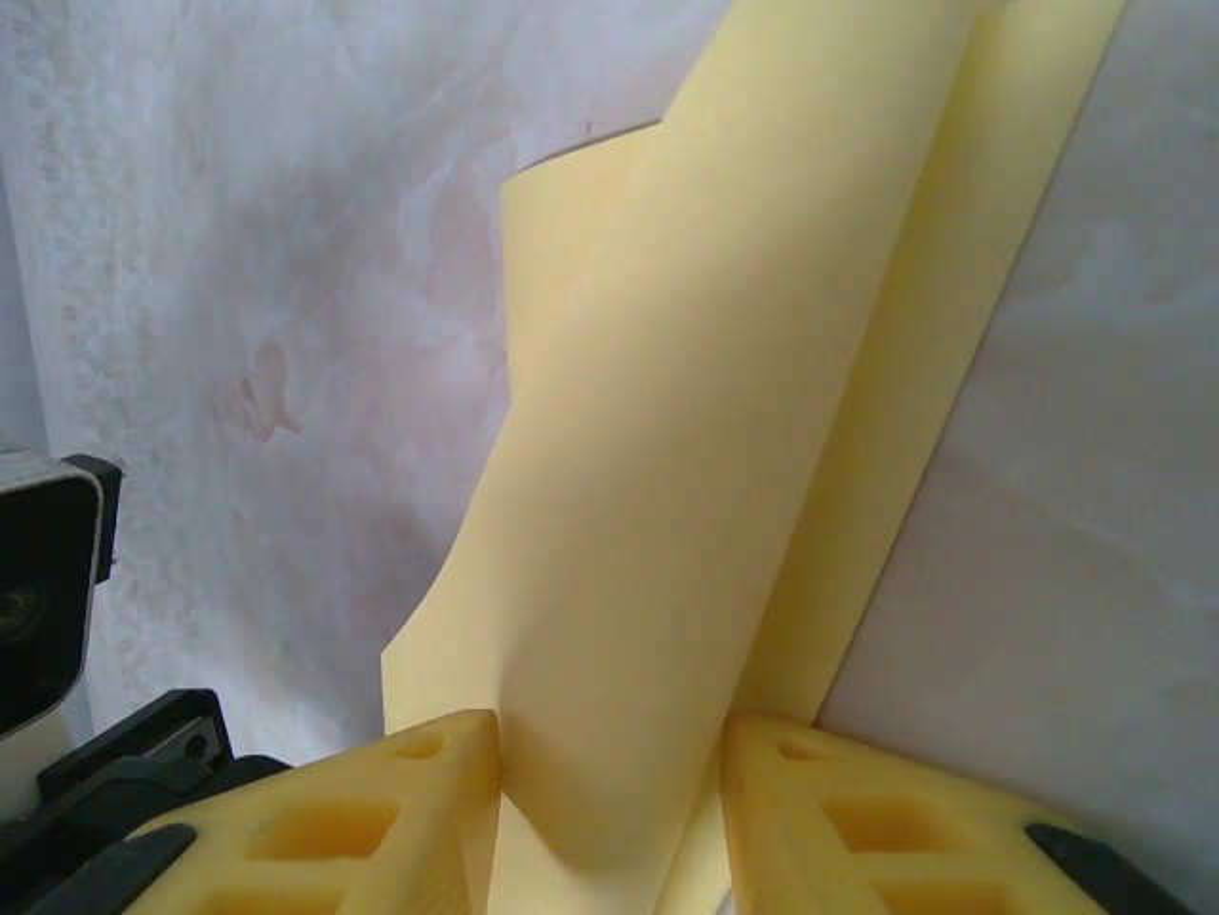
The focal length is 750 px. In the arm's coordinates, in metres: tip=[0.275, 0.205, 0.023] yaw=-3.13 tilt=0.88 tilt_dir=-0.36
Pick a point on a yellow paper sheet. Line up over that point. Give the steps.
Yellow paper sheet: at (526, 614)
Spot straight below the gripper: (646, 733)
Offset right in the image ≈ -0.028 m
Offset up in the image ≈ 0.008 m
Image right, in the arm's axes = (cos(yaw), sin(yaw)) = (cos(-3.13), sin(-3.13)) = (-1.000, -0.012)
Image up, in the arm's axes = (-sin(yaw), cos(yaw)) = (0.012, -1.000)
Move = offset right × image right + offset up × image up = -0.028 × (-1.000, -0.012) + 0.008 × (0.012, -1.000) = (0.028, -0.008) m
Goal = tip + move = (0.275, 0.205) + (0.028, -0.008) = (0.303, 0.197) m
Distance to move = √(0.028² + (-0.008)²) = 0.029 m
Already lined up (within 0.02 m)? 0.029 ≥ 0.02, so no
